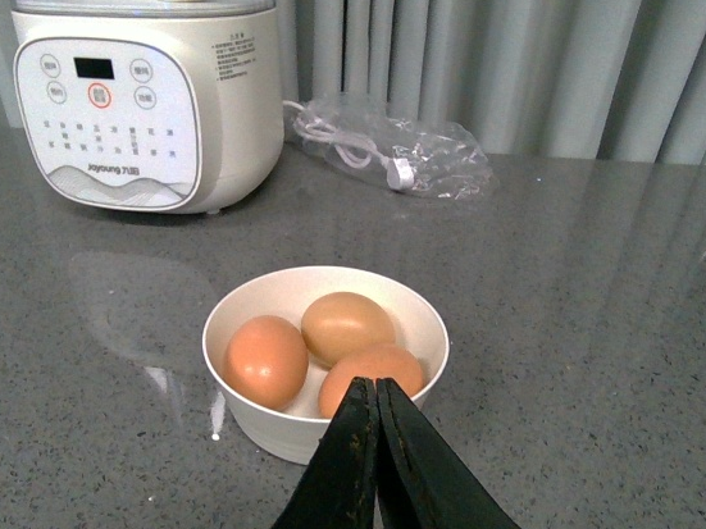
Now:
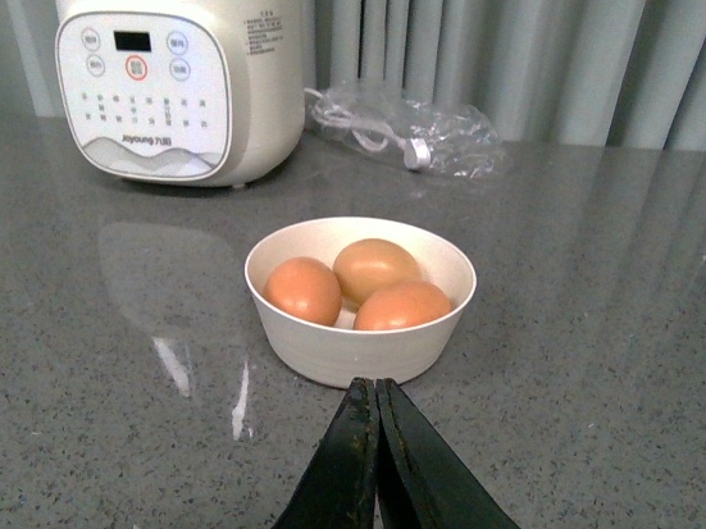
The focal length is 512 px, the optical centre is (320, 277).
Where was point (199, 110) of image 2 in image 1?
[167, 140]
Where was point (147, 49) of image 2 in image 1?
[110, 76]
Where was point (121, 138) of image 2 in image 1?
[86, 167]
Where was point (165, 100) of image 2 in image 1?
[131, 129]
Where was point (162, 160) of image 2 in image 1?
[130, 190]
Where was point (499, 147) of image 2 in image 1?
[485, 167]
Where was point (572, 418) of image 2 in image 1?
[548, 497]
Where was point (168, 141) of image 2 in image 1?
[136, 171]
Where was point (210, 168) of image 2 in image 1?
[181, 198]
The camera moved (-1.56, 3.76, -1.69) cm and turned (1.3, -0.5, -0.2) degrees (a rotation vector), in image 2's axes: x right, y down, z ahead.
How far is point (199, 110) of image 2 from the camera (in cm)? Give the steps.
Same point in image 1: (167, 140)
Lens distortion: small
With the camera's turn undone = (167, 140) rotated by (-1.3, 0.5, 0.2) degrees = (173, 152)
Shift in y = 152 - 110 = 42 px
Pixels from centre = 152 - 277 = -125 px
Depth = (focal length * move down - pixels from centre * move ahead) / shift = (512 * 3.76 - (-125) * (-1.69)) / 42 = (1925.12 - 211.25) / 42 = 1713.87 / 42 = 40.8 cm
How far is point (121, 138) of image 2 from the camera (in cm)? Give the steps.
Same point in image 1: (86, 167)
Lens distortion: small
With the camera's turn undone = (86, 167) rotated by (-1.3, 0.5, 0.2) degrees = (93, 179)
Shift in y = 179 - 138 = 41 px
Pixels from centre = 179 - 277 = -98 px
Depth = (focal length * move down - pixels from centre * move ahead) / shift = (512 * 3.76 - (-98) * (-1.69)) / 41 = (1925.12 - 165.62) / 41 = 1759.5 / 41 = 42.9 cm
